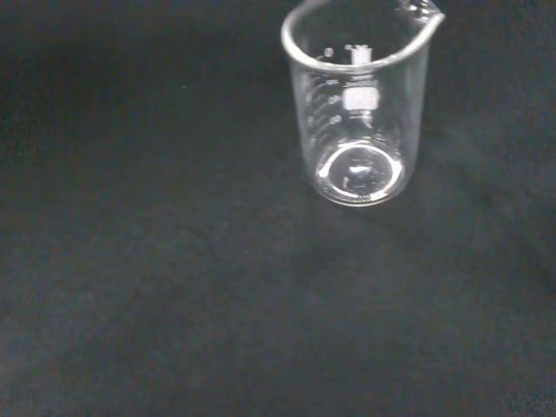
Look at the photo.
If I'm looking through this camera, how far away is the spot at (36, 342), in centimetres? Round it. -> 21 centimetres.
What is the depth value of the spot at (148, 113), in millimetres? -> 298 millimetres.
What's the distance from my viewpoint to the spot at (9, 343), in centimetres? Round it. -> 21 centimetres.
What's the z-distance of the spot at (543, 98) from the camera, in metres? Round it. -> 0.26 metres.
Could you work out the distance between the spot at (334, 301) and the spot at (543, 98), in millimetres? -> 149 millimetres.
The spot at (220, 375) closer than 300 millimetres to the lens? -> Yes.
